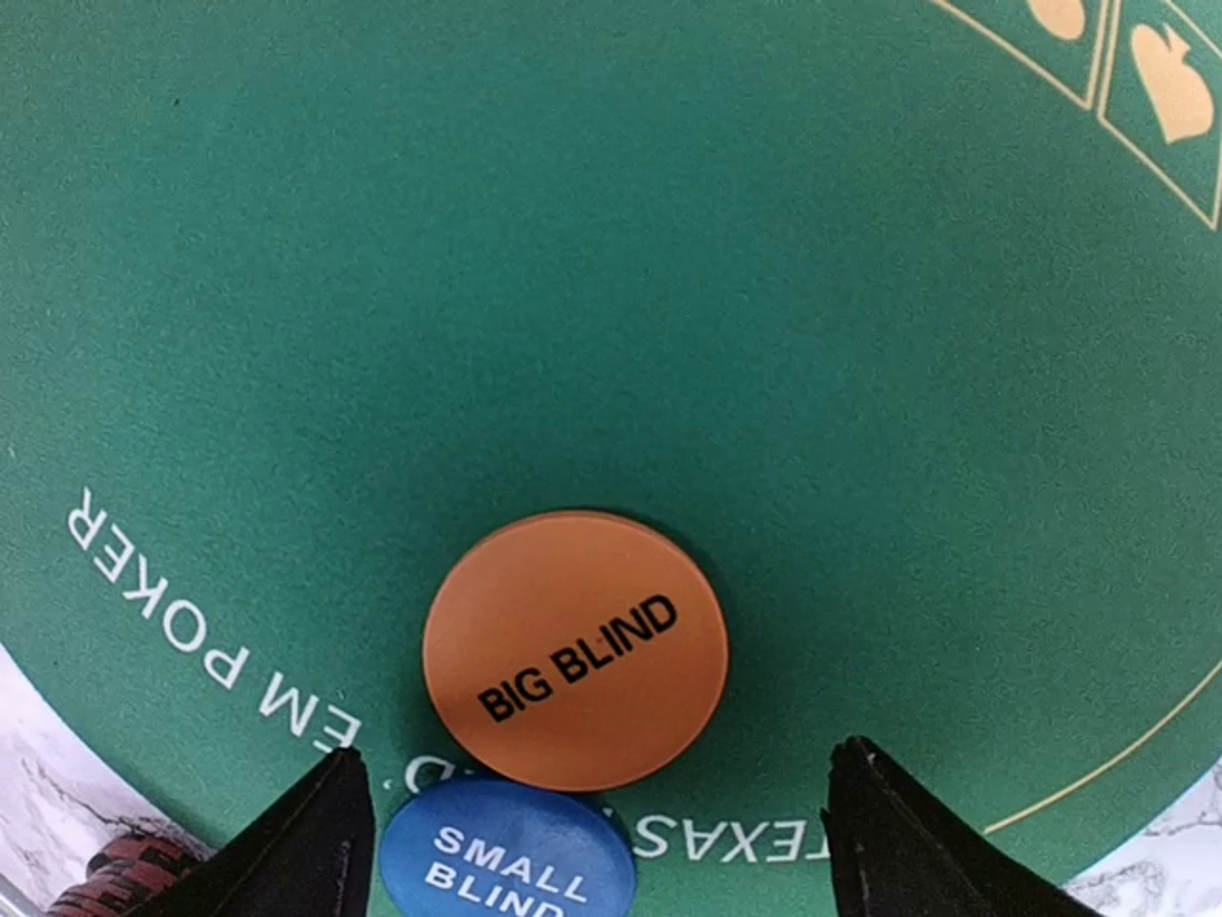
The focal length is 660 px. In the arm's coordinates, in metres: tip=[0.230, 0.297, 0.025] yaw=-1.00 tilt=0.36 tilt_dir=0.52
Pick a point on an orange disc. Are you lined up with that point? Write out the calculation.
Orange disc: pixel (579, 648)
Going straight down, the gripper lands at: (601, 760)
Error right in the picture ≈ -0.003 m
Error up in the picture ≈ 0.021 m
Picture right, in the arm's axes = (cos(yaw), sin(yaw)) = (cos(-1.00), sin(-1.00)) = (0.540, -0.841)
Picture up, in the arm's axes = (-sin(yaw), cos(yaw)) = (0.841, 0.540)
Move = error right · picture right + error up · picture up = -0.003 · (0.540, -0.841) + 0.021 · (0.841, 0.540) = (0.016, 0.014) m
Goal = tip + move = (0.230, 0.297) + (0.016, 0.014) = (0.246, 0.311) m
Length of the move = √(0.016² + 0.014²) = 0.021 m
Lined up (within 0.02 m)? 0.021 ≥ 0.02, so no
